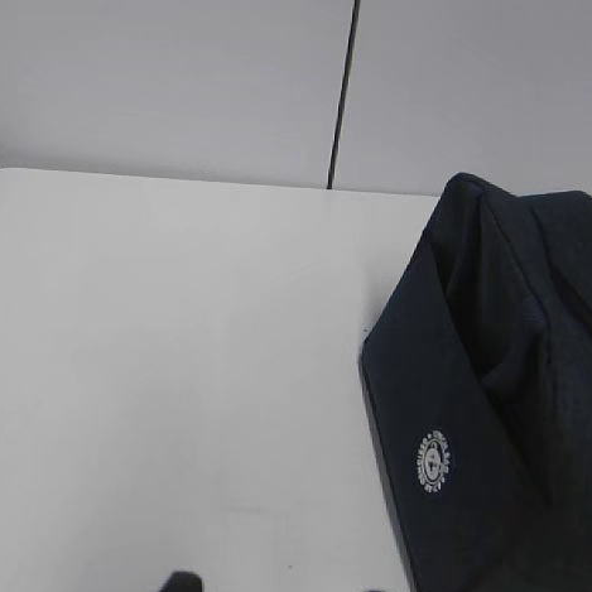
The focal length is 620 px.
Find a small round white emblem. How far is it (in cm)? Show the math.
Pixel: (433, 463)
Edges: (432, 431), (432, 492)
Size in pixels = 492 − 431 = 61 px
True size ≈ 3.3 cm
Depth = focal length × true size ÷ size in pixels = 620 × 3.3 ÷ 61 = 33.5 cm
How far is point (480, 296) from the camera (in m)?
0.342
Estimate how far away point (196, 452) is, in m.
0.395
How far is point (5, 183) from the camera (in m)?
0.589
